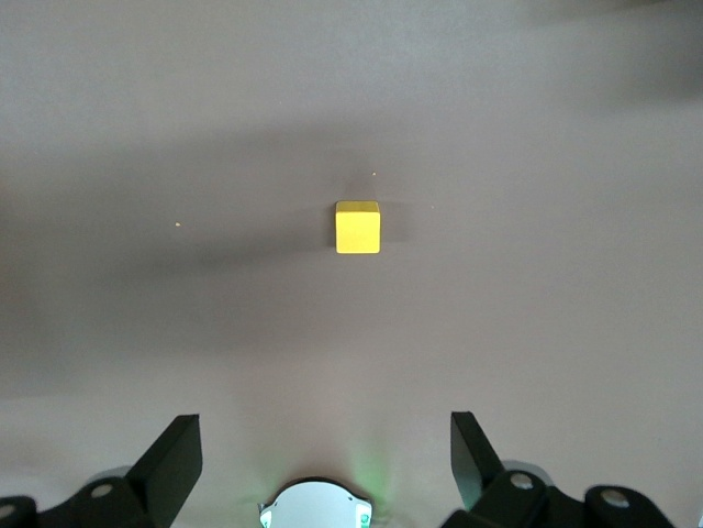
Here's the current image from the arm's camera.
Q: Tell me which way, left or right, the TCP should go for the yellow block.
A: Right.
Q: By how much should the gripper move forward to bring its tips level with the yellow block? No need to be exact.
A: Roughly 32 centimetres.
